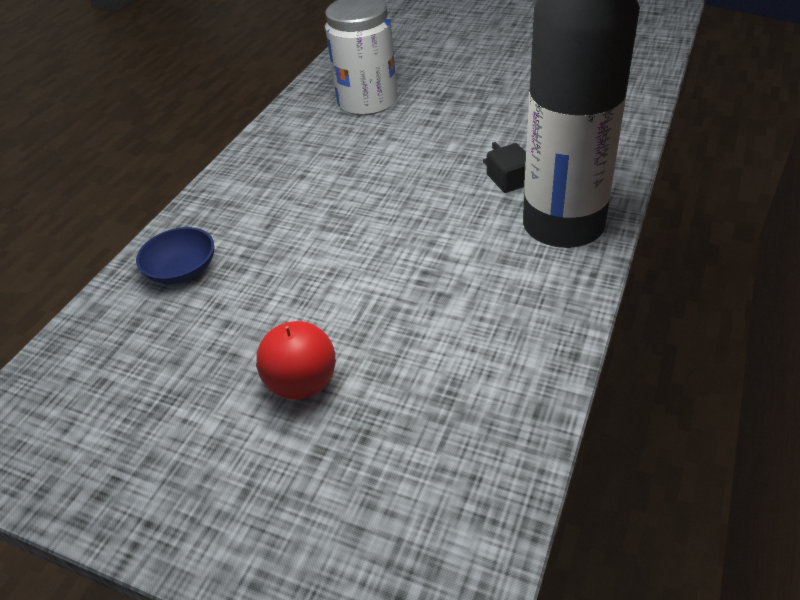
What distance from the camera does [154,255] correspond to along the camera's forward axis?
2.510 ft

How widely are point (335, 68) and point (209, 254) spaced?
13.22 inches

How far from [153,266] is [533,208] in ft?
1.331

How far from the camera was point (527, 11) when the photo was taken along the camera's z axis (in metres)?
1.152

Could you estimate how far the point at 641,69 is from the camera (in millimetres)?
989

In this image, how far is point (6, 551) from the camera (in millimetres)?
1250

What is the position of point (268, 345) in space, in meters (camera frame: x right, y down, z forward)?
(-0.110, 0.038, 0.594)

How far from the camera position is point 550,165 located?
2.221 feet

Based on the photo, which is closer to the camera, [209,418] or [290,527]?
[290,527]

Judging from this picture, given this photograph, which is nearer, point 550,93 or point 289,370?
point 289,370

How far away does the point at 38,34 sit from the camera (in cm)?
286.1

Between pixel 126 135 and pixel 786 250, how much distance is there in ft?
6.179

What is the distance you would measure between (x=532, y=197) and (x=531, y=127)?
3.00 inches

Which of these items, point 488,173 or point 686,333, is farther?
point 686,333

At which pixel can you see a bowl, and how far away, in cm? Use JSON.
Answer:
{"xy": [176, 255], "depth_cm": 77.4}

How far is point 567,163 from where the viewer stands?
66.7cm

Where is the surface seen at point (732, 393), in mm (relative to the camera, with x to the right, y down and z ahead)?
(639, 180, 1364)

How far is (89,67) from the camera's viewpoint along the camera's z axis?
102.65 inches
